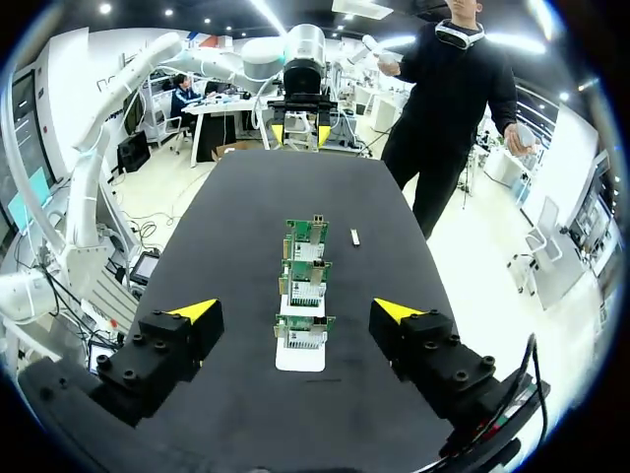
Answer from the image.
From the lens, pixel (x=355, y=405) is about 23.3 cm away.
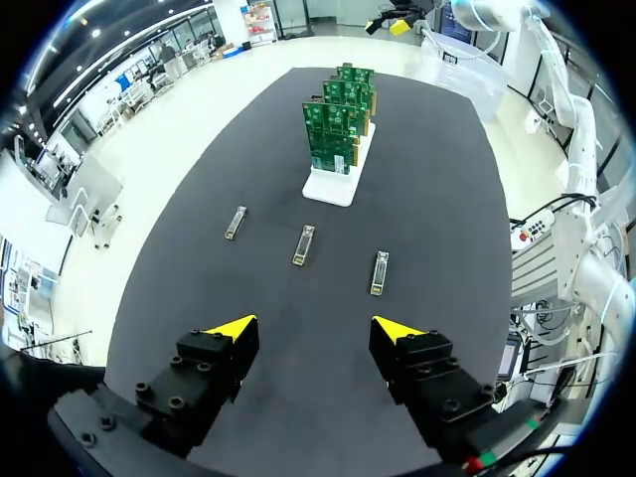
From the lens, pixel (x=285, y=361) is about 23.0 cm away.
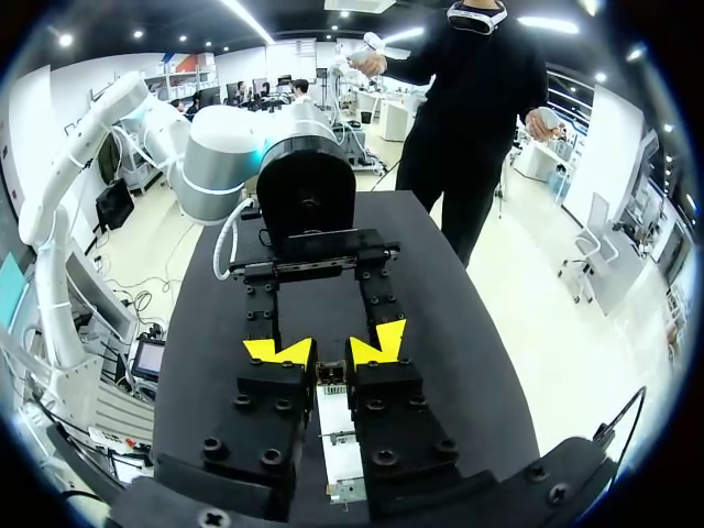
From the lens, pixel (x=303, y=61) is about 353.3 cm away.
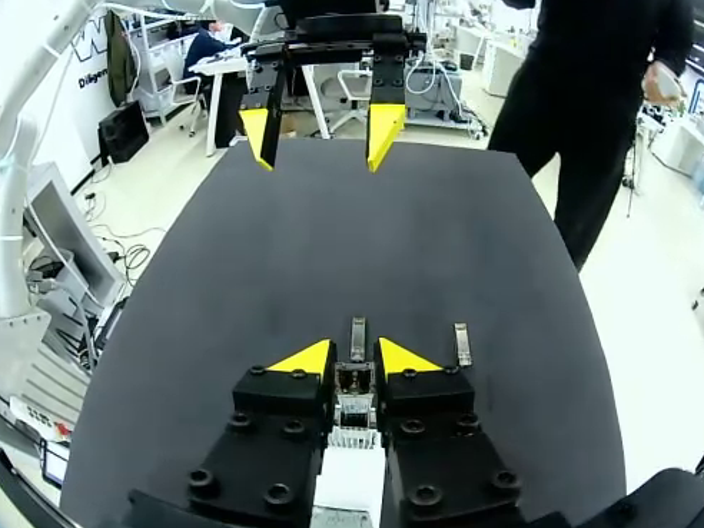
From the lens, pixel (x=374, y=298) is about 37.1 cm away.
